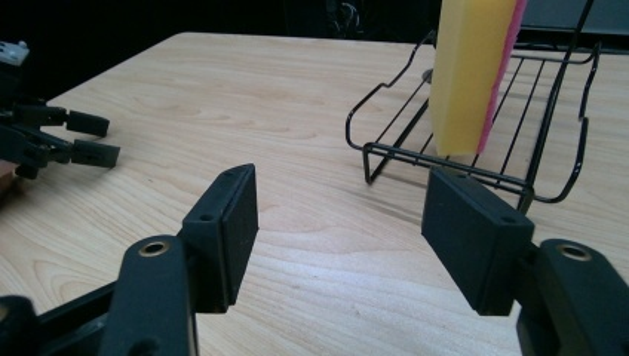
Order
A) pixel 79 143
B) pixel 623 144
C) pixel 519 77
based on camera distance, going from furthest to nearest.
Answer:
pixel 519 77
pixel 79 143
pixel 623 144

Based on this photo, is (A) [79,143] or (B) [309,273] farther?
(A) [79,143]

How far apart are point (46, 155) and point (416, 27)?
1.848 metres

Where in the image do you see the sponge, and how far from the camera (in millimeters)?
(469, 76), 183 millimeters

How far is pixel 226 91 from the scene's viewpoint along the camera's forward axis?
0.433 metres

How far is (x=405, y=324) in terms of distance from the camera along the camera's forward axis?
18.2 centimetres

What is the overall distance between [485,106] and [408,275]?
0.114m

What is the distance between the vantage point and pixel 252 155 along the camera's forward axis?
1.049 ft

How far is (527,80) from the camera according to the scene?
0.342 m

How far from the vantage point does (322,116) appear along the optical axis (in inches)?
13.83

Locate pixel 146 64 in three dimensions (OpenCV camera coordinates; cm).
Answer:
(-29.4, -19.9, 56.2)

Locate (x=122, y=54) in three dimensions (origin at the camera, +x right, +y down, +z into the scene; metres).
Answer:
(-0.689, -0.445, 1.151)

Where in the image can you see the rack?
[386,153]

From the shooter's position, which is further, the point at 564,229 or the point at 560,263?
the point at 564,229

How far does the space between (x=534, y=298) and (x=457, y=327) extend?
0.129 meters

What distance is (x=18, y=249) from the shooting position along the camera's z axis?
0.888 feet

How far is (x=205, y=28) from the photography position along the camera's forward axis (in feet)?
4.864

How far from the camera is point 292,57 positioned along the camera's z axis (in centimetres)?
48.5

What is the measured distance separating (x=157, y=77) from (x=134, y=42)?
862mm
